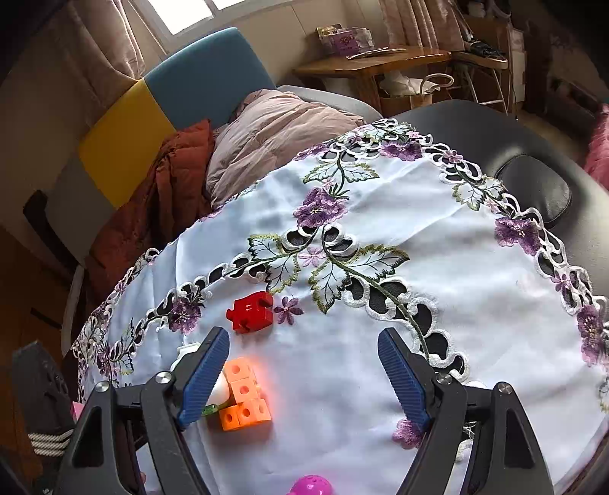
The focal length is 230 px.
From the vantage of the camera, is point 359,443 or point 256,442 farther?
point 256,442

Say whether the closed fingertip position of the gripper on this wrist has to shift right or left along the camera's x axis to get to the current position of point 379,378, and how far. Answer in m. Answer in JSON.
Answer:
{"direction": "right", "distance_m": 0.056}

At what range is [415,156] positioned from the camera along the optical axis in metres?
0.26

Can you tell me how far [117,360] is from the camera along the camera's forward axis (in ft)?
0.85

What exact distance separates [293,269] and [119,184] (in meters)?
0.83

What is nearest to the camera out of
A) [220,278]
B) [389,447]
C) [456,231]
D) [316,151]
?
[389,447]

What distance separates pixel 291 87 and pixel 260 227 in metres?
0.68

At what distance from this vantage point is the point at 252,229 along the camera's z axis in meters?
0.29

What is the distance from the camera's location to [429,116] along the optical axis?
0.30 meters

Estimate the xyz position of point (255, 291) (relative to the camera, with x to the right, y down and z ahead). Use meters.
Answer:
(-0.049, 0.026, 0.239)

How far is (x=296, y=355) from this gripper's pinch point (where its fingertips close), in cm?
7.2

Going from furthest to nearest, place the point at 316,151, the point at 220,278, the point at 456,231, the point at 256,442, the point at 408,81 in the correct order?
the point at 408,81, the point at 316,151, the point at 220,278, the point at 456,231, the point at 256,442

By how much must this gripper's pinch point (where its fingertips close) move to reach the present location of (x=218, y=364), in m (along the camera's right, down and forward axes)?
(-0.041, 0.009, -0.031)

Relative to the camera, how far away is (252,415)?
153 millimetres

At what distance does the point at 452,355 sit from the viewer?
140 mm

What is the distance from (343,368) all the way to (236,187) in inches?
15.09

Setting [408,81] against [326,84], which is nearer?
[408,81]

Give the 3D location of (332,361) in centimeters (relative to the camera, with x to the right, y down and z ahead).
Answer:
(2.4, 7.6, 17.6)

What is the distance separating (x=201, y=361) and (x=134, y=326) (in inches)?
11.67

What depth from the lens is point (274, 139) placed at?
0.40 meters

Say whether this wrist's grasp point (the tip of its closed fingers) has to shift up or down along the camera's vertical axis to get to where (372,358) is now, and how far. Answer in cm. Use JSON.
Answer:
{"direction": "down", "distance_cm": 3.4}

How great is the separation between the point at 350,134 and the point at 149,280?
40.5 centimetres

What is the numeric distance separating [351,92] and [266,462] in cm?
92.7

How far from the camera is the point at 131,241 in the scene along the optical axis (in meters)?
0.50

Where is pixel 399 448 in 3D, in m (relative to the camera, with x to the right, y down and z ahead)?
(0.069, 0.129, 0.118)

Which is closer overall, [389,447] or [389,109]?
[389,447]

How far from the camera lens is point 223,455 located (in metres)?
0.15
